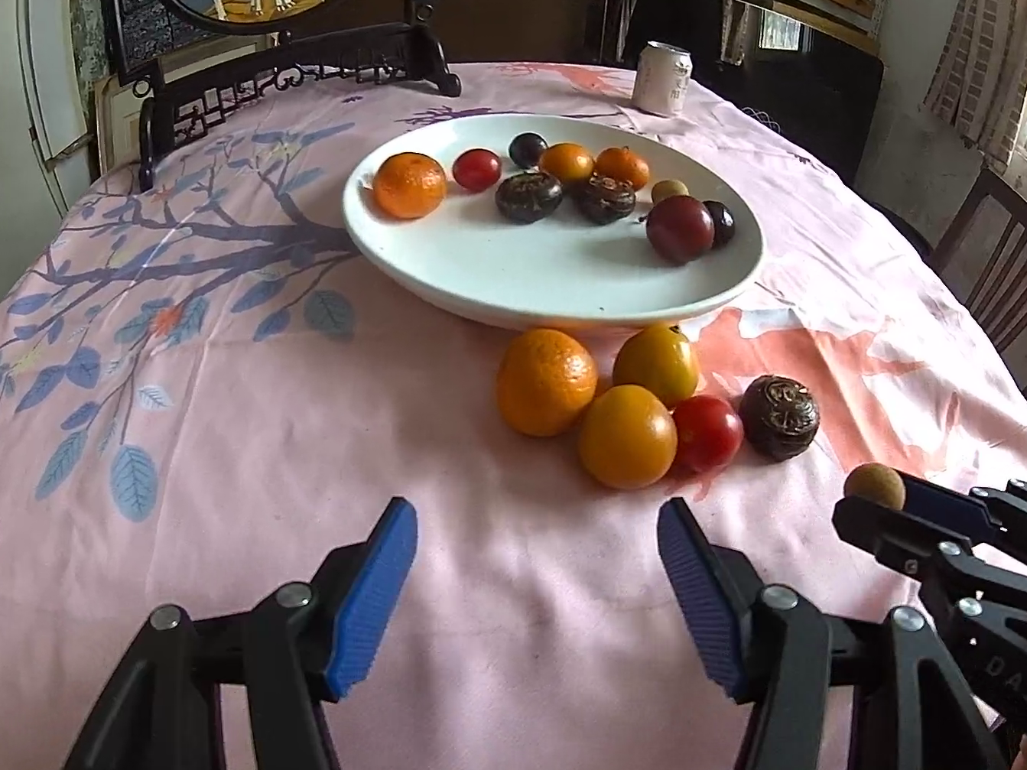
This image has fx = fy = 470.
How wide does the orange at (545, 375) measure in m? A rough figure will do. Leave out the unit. 0.04
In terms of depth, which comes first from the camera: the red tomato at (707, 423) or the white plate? red tomato
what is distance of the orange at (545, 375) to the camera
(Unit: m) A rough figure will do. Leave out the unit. 0.17
